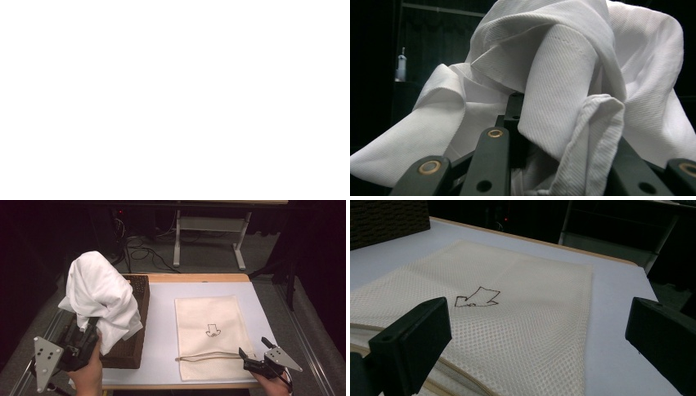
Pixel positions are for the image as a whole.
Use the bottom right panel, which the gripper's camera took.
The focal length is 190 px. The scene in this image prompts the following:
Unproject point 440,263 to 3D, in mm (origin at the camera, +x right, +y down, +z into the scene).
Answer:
(-143, -60, 320)

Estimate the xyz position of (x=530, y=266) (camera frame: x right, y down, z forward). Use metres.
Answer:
(0.013, -0.057, 0.341)

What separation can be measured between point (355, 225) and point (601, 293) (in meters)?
0.448

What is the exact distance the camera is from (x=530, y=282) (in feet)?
0.982

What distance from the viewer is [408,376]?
0.061 meters

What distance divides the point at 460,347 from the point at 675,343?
14.7 centimetres

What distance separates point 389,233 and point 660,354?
48.5cm

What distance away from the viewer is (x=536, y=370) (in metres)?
0.164

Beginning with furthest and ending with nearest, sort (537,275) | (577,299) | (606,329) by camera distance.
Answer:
(537,275) → (577,299) → (606,329)

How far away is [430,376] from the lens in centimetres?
14.7

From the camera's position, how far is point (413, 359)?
0.063 meters

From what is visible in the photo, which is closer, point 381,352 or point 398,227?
point 381,352

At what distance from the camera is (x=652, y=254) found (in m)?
1.352

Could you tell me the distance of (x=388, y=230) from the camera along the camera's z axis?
382 mm

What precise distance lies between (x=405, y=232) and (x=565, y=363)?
44.8 centimetres

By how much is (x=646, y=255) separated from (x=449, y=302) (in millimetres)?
1567

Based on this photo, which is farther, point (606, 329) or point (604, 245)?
point (604, 245)

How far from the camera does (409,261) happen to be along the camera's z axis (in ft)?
1.068

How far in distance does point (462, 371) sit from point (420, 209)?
1.445 ft

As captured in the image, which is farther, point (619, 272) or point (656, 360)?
point (619, 272)

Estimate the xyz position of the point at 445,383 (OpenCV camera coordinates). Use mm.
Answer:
(-61, 67, 145)

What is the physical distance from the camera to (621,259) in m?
0.453

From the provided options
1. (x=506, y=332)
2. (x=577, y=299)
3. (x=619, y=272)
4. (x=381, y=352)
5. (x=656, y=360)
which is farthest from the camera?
(x=619, y=272)
